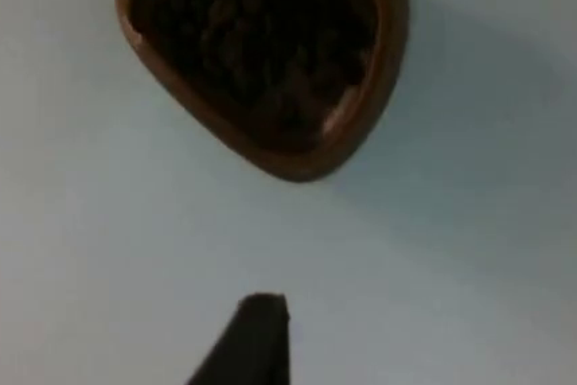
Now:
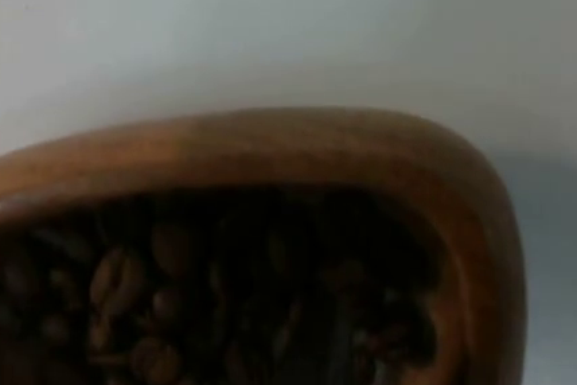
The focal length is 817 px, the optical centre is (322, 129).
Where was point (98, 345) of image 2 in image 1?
[204, 38]
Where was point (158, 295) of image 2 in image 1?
[238, 20]
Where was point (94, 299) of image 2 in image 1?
[211, 13]
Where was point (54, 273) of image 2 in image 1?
[192, 2]
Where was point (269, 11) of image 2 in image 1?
out of view
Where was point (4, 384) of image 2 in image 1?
[164, 38]
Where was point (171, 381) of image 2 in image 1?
[236, 61]
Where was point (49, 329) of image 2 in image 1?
[187, 22]
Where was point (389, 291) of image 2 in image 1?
[346, 39]
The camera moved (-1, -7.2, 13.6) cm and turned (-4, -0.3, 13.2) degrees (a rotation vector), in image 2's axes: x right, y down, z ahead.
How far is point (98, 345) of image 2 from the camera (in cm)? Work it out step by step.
Same point in image 1: (204, 38)
Lens distortion: small
With the camera's turn undone = (204, 38) rotated by (4, 0.3, -13.2) degrees = (183, 10)
Parallax in y = 10 - 345 = -335 px
Pixels from centre = 10 - 129 = -119 px
Depth = (focal length × move down - pixels from centre × move ahead) / parallax = (817 × (-7.2) - (-119) × 13.6) / (-335) = (-5882.4 - (-1618.4)) / (-335) = -4264 / (-335) = 12.7 cm
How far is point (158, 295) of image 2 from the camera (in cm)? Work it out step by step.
Same point in image 1: (238, 20)
Lens distortion: small
With the camera's turn undone = (238, 20) rotated by (4, 0.3, -13.2) degrees = (212, -16)
Parallax in y = -16 - 295 = -311 px
Pixels from centre = -16 - 129 = -145 px
Depth = (focal length × move down - pixels from centre × move ahead) / parallax = (817 × (-7.2) - (-145) × 13.6) / (-311) = (-5882.4 - (-1972)) / (-311) = -3910.4 / (-311) = 12.6 cm
